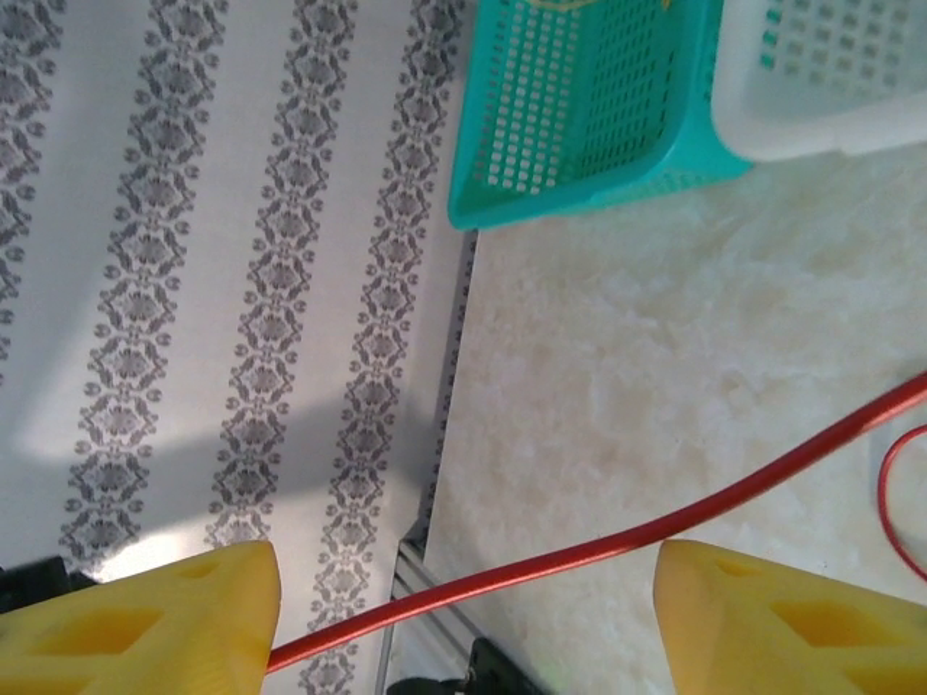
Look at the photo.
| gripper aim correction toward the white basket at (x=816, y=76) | right by 6 in / up by 3 in |
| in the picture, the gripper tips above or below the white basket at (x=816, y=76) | below |
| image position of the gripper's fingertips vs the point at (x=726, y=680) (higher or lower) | higher |
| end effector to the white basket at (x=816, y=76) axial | 9 in |
